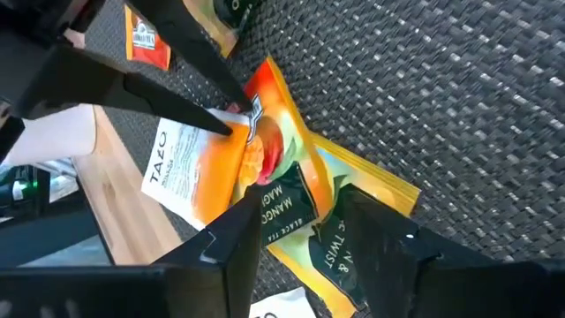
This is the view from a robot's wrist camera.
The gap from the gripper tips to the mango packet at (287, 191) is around 19 mm.
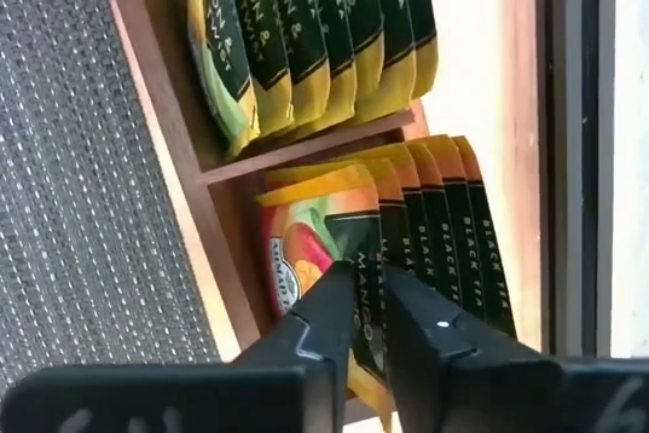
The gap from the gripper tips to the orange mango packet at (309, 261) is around 19 mm.
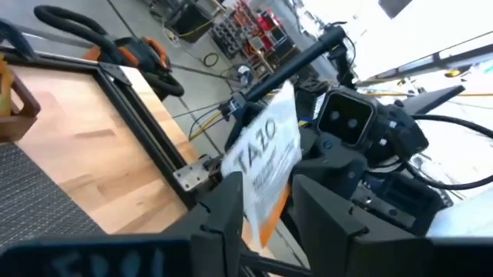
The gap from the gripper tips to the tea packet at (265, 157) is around 29 mm.
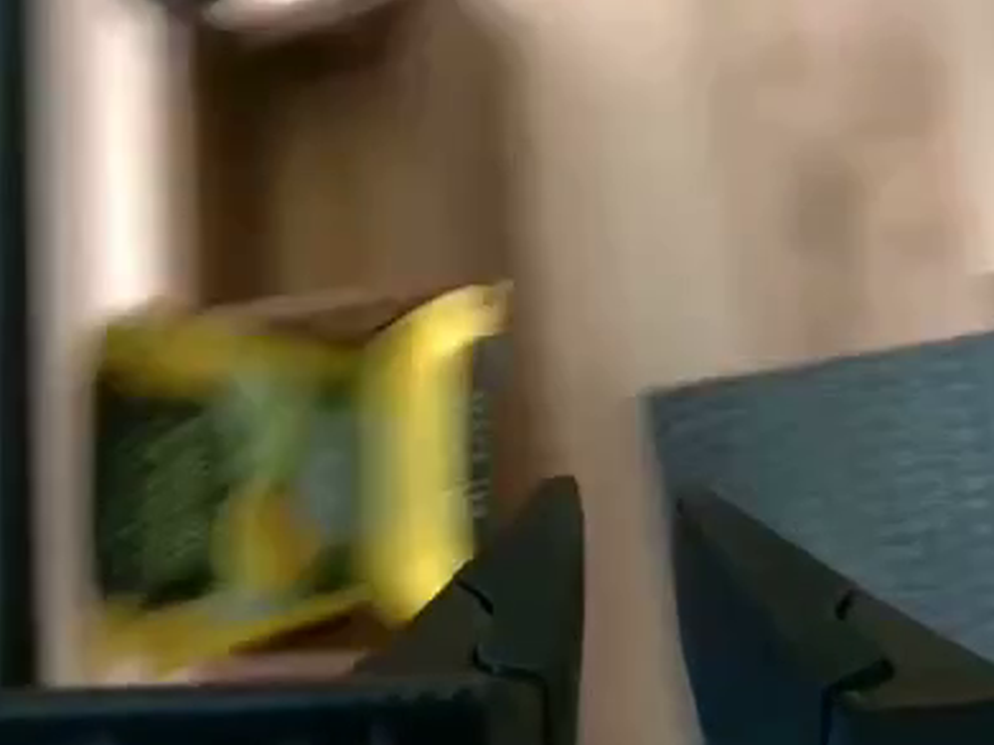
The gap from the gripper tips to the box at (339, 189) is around 166 mm.
